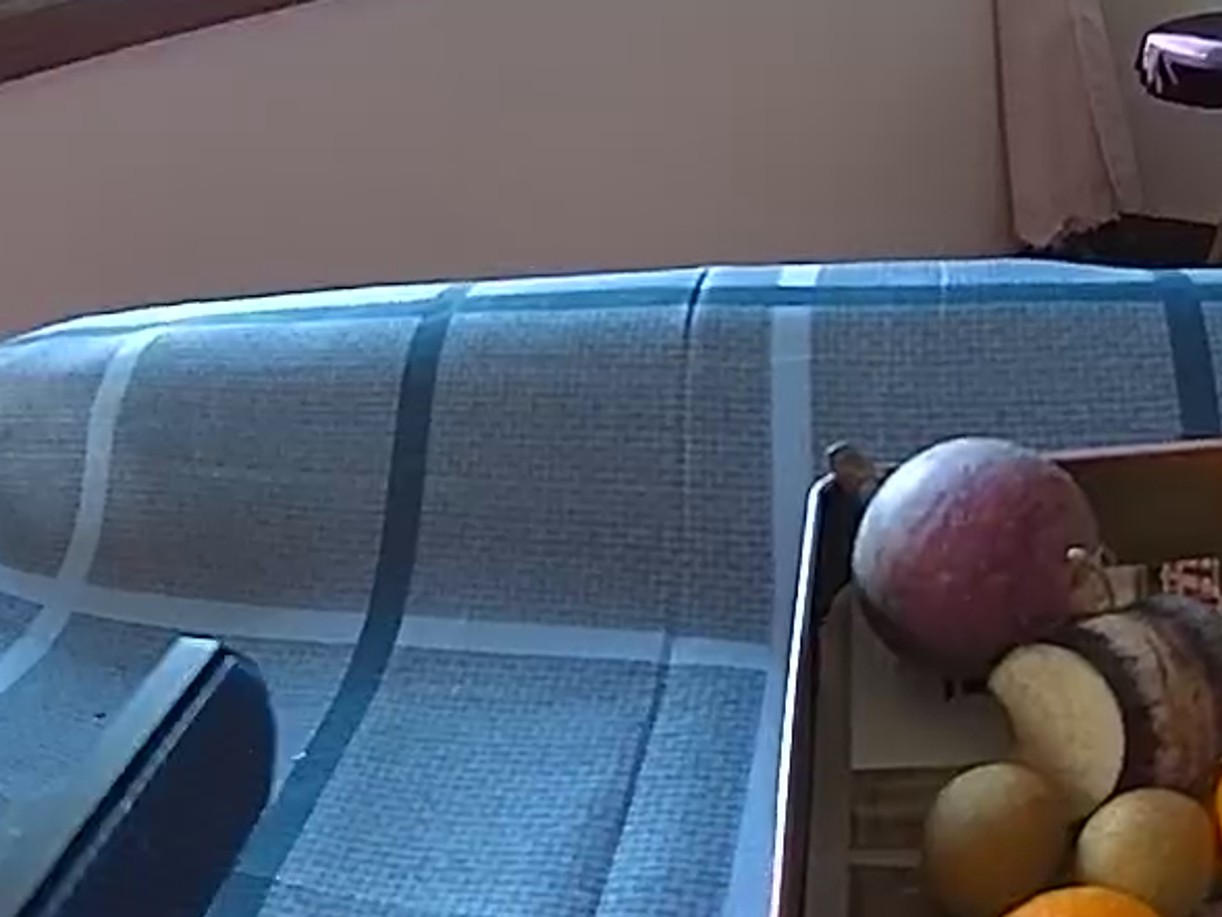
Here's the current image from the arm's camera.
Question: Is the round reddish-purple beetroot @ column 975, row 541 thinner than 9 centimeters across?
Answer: yes

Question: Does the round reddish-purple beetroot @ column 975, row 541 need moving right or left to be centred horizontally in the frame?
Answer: left

